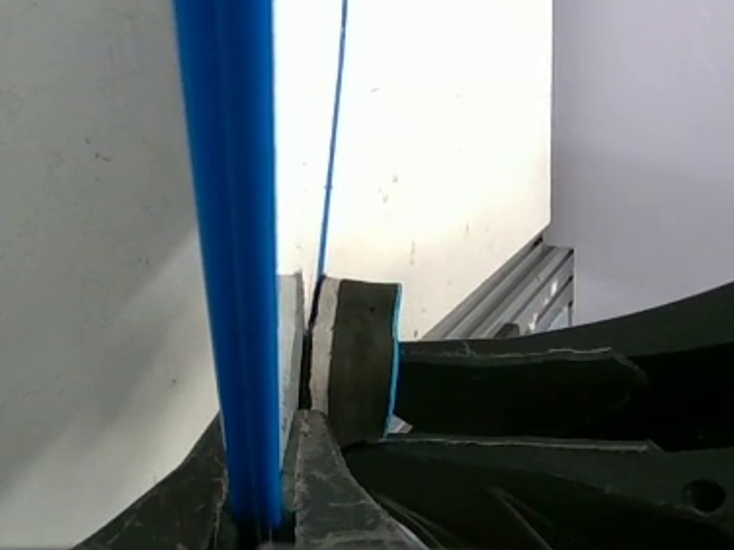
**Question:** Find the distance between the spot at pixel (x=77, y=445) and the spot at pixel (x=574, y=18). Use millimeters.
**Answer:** Approximately 642 millimeters.

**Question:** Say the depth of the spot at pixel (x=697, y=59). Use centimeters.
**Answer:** The depth is 71.0 centimeters.

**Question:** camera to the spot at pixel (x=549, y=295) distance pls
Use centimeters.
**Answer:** Looks like 76.3 centimeters.

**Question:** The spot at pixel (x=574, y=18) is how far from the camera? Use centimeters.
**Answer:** Approximately 73.8 centimeters.

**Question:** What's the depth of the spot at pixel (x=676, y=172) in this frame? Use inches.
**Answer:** Approximately 29.4 inches.

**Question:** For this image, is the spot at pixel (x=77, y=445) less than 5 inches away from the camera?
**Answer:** no

